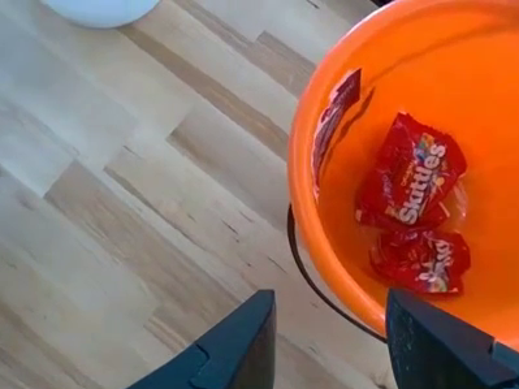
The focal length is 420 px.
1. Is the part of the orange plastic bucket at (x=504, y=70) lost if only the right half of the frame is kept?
No
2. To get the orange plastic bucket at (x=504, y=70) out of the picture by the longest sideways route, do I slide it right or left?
Left
